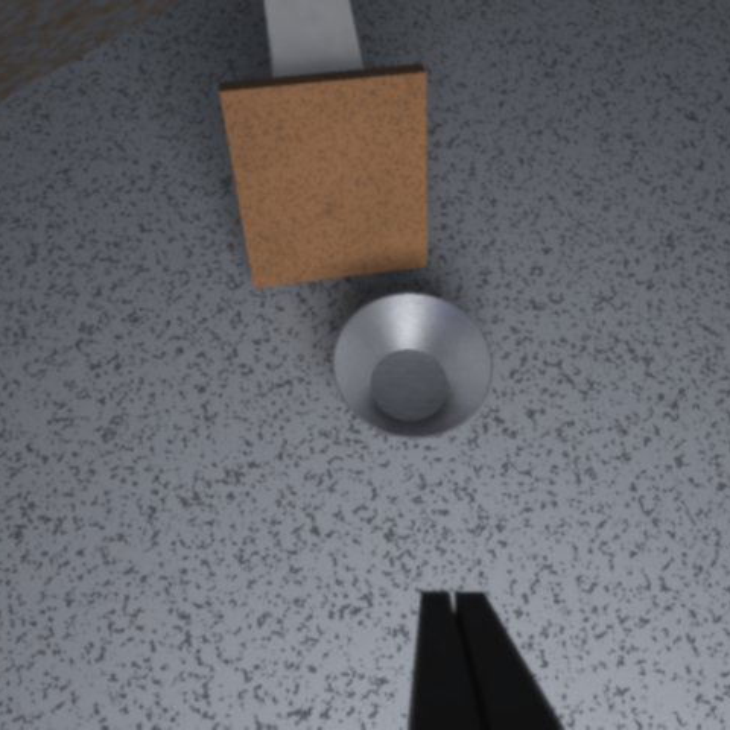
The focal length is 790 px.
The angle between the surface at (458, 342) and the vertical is 34 deg.
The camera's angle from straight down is 25 deg.
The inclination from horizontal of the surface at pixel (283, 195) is 64 deg.
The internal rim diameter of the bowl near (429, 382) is 9.5cm.
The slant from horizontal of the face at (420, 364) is 0 deg.
